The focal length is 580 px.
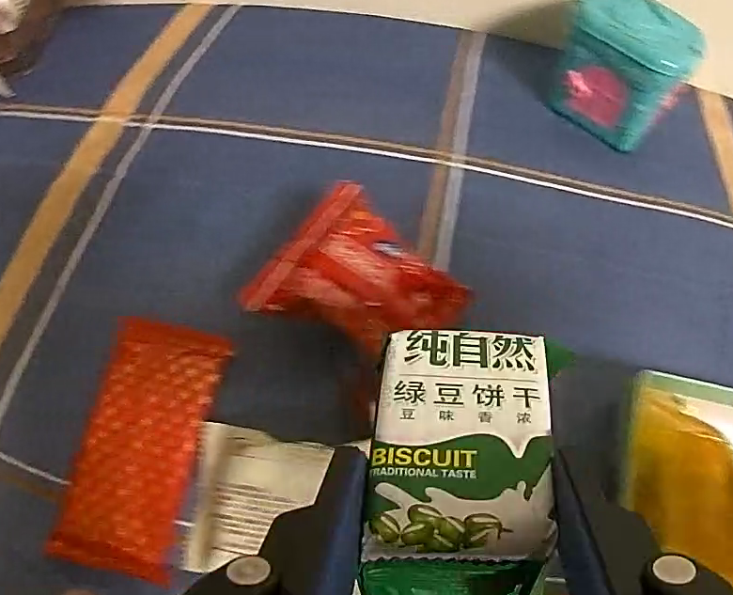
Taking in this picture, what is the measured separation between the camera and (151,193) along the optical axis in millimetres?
323

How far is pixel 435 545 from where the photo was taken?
107 mm

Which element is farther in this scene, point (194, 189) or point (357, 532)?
point (194, 189)

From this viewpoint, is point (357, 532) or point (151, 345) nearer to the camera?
point (357, 532)

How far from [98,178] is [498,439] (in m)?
0.307

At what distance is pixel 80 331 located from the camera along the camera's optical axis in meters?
0.275

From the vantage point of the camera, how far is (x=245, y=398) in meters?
0.261

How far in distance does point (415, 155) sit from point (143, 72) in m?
0.217

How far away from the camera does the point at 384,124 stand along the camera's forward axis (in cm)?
35.6

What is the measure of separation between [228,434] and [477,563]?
0.527ft

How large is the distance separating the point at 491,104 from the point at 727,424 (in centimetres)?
25.3

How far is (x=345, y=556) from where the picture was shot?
0.294 feet

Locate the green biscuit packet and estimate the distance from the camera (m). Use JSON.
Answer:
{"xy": [461, 469], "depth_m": 0.115}

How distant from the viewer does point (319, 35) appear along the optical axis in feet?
1.339

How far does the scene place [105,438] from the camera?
23.9cm

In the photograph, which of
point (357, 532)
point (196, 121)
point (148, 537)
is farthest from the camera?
point (196, 121)

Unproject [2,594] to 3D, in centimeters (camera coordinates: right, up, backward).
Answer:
(-17.6, -13.3, -20.4)

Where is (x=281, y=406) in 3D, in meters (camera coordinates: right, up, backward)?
(-0.039, -0.049, -0.260)
